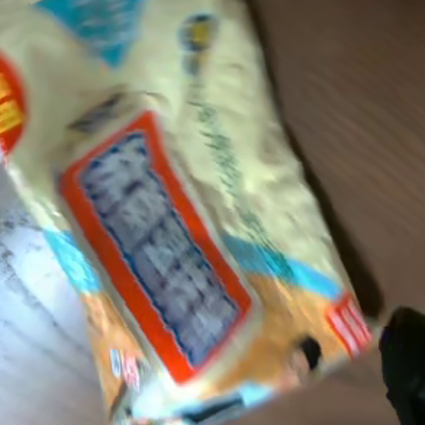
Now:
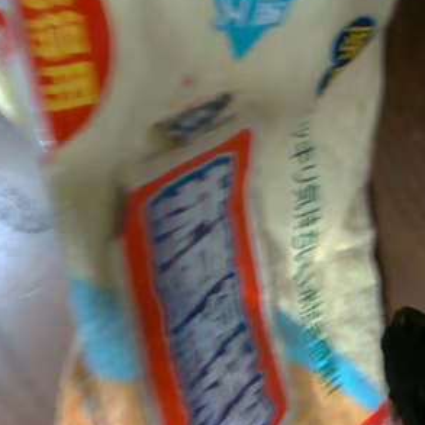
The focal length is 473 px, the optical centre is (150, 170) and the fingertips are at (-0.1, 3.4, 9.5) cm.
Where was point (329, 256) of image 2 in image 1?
[259, 185]
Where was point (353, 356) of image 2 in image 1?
[306, 259]
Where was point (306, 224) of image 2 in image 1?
[229, 166]
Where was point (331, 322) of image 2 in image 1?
[278, 236]
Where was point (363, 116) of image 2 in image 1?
[245, 76]
